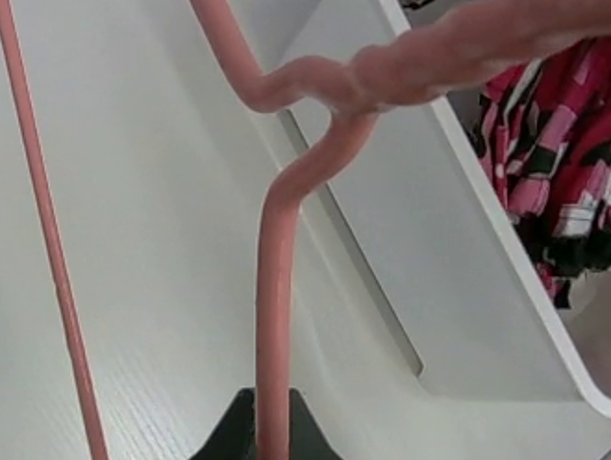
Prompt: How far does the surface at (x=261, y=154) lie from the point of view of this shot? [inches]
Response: Roughly 22.0 in

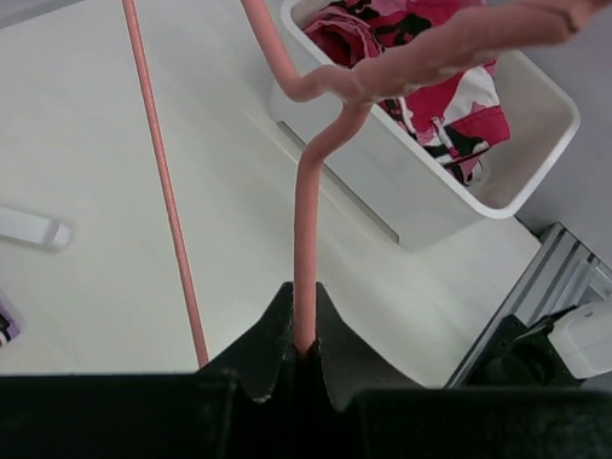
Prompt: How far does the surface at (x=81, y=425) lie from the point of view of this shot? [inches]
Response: Roughly 1.3 in

